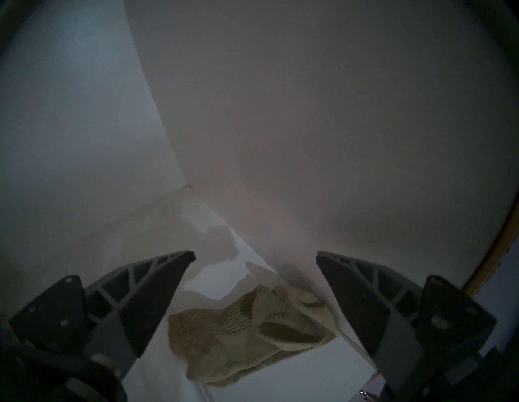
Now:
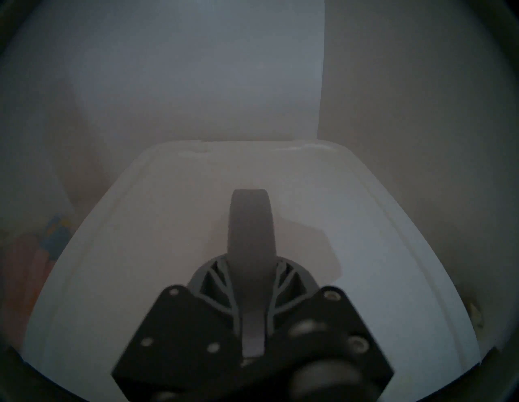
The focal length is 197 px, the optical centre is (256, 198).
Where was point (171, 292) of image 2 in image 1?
on the gripper
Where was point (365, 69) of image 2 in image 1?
[169, 107]
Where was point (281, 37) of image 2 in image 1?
[107, 101]
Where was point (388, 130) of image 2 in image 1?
[198, 155]
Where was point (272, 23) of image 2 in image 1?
[95, 92]
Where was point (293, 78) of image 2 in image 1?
[132, 130]
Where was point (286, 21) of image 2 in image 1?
[107, 85]
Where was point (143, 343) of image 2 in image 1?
on the gripper
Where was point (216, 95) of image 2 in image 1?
[68, 168]
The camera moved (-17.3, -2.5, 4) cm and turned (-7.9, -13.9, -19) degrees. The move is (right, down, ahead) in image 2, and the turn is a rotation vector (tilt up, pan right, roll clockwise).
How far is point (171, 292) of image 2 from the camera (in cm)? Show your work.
In image 1: it moves with the camera, so can't triangulate
Estimated depth ≈ 7.7 cm
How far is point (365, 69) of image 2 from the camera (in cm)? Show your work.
In image 1: (169, 107)
Lens distortion: too large to triangulate
Estimated depth ≈ 26.8 cm
